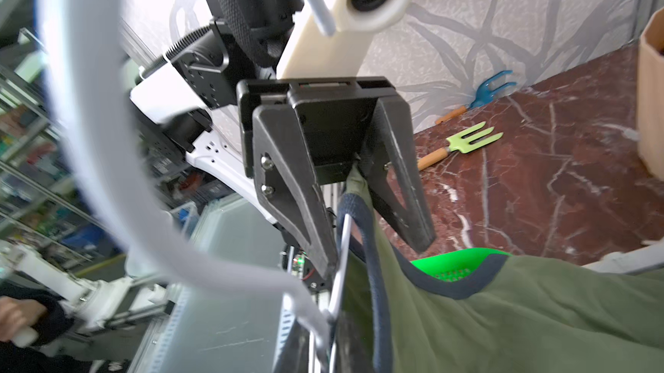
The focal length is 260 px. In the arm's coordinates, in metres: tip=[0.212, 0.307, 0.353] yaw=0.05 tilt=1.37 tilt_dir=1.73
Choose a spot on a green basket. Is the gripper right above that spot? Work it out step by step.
Green basket: at (450, 265)
Going straight down, the gripper lands at: (323, 323)
Error right in the picture ~ 0.050 m
Error up in the picture ~ 0.147 m
Picture right, in the arm's axes = (cos(yaw), sin(yaw)) = (cos(0.05), sin(0.05)) = (0.999, 0.050)
Picture up, in the arm's axes = (-sin(yaw), cos(yaw)) = (-0.050, 0.999)
Move = error right * picture right + error up * picture up = 0.050 * (0.999, 0.050) + 0.147 * (-0.050, 0.999) = (0.043, 0.149) m
New position = tip + move = (0.212, 0.307) + (0.043, 0.149) = (0.255, 0.456) m
Length of the move = sqrt(0.043**2 + 0.149**2) = 0.155 m
Lined up (within 0.02 m)? 0.155 >= 0.02, so no
